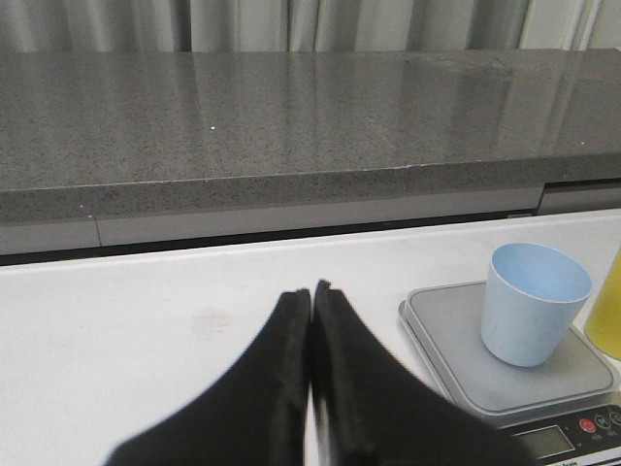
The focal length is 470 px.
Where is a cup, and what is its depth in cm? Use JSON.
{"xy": [534, 324], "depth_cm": 36.2}
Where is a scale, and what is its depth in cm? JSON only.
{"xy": [557, 405], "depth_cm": 37.0}
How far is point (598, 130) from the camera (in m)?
0.717
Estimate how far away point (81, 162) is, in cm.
55.8
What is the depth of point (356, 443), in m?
0.062
